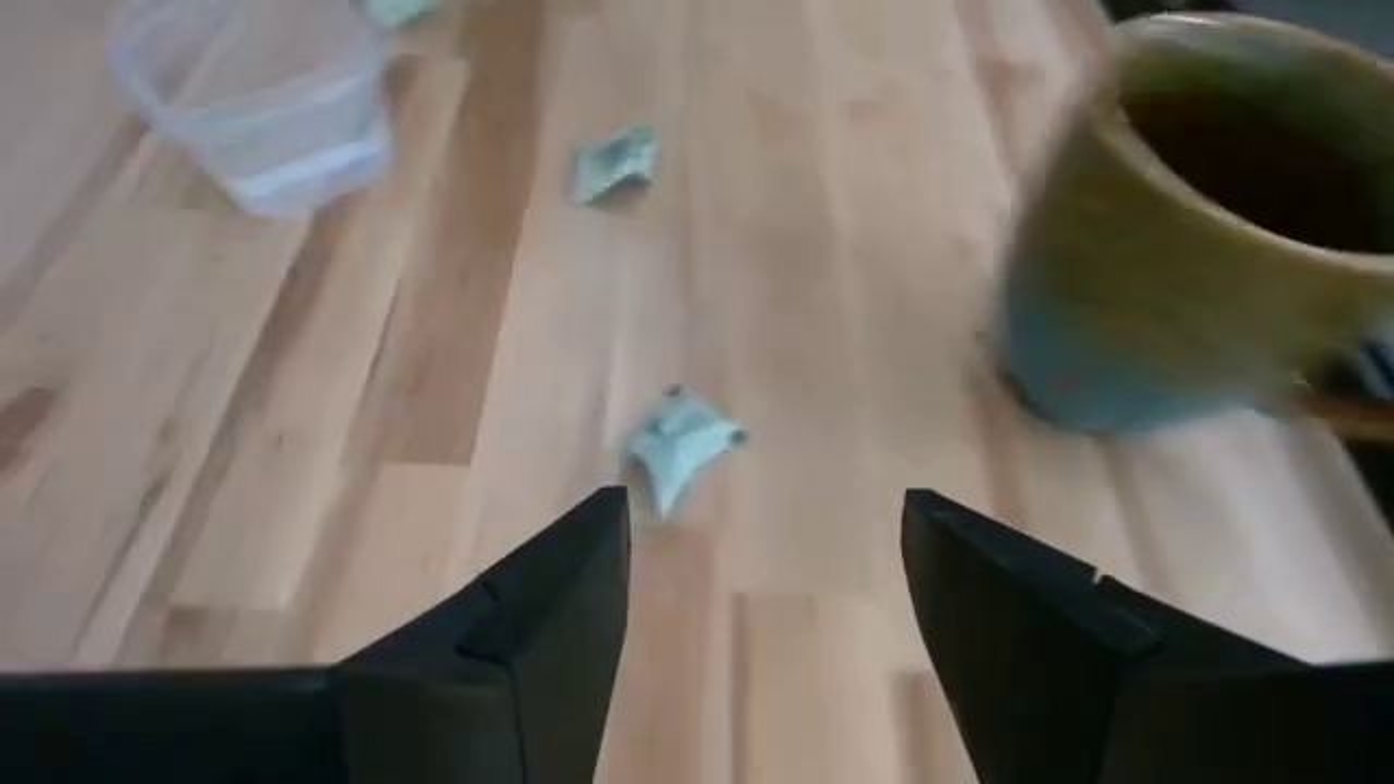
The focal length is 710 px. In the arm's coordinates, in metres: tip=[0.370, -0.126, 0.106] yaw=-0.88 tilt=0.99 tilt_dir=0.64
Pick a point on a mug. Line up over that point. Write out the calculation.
Mug: pixel (1220, 218)
Spot straight below the gripper: (720, 697)
Gap right in the image ≈ 0.108 m
Gap up in the image ≈ 0.078 m
Image right, in the arm's axes = (cos(yaw), sin(yaw)) = (cos(-0.88), sin(-0.88)) = (0.637, -0.771)
Image up, in the arm's axes = (-sin(yaw), cos(yaw)) = (0.771, 0.637)
Move = gap right · image right + gap up · image up = 0.108 · (0.637, -0.771) + 0.078 · (0.771, 0.637) = (0.129, -0.034) m
New position = tip + move = (0.370, -0.126) + (0.129, -0.034) = (0.499, -0.160) m
Distance to move = √(0.129² + (-0.034)²) = 0.133 m
Lined up to begin with (within 0.02 m)? 0.133 ≥ 0.02, so no
